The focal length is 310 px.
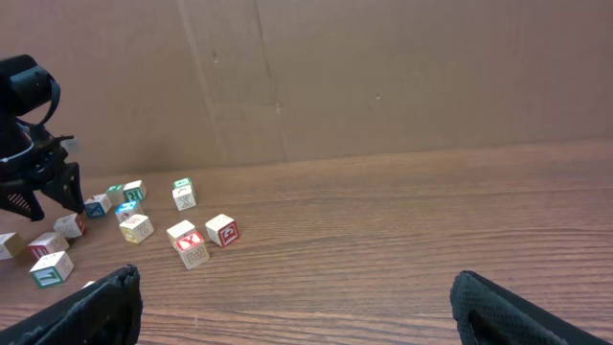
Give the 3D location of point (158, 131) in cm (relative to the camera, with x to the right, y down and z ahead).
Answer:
(-32.3, -8.8, 68.9)

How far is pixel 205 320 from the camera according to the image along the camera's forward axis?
0.315 metres

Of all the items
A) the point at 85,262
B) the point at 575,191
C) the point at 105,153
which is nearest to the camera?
the point at 575,191

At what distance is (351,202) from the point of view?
0.470 metres

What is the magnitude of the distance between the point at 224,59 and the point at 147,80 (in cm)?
18.3

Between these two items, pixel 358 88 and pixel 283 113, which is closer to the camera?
pixel 358 88

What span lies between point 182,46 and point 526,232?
0.621 meters

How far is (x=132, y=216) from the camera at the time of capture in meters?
0.475

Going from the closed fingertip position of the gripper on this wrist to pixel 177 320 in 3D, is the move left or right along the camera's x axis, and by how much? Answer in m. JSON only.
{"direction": "left", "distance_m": 0.130}

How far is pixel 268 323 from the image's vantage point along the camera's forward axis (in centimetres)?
29.9

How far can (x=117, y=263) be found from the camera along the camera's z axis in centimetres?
42.5

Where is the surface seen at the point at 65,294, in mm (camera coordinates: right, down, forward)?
(-296, 153, 383)

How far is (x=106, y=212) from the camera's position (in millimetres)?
568

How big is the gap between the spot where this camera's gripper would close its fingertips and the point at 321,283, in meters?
0.257

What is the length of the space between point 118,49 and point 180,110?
16.7 centimetres

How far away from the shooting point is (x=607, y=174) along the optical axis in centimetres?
43.1

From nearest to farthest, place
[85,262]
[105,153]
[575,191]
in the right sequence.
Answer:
[575,191] → [85,262] → [105,153]

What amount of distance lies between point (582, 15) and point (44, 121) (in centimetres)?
83.2

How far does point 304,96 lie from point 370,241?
12.48 inches

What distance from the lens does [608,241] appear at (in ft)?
1.062

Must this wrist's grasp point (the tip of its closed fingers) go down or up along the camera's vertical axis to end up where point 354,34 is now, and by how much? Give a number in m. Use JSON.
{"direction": "up", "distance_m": 0.267}

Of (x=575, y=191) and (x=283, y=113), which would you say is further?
(x=283, y=113)

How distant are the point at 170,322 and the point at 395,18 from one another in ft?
1.749

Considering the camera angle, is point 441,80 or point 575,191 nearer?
point 575,191

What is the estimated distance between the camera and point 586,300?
268 mm

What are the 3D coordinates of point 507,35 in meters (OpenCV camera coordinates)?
(0.325, -0.216, 0.492)

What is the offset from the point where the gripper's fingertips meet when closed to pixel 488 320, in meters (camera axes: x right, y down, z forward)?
(0.047, 0.003, -0.016)
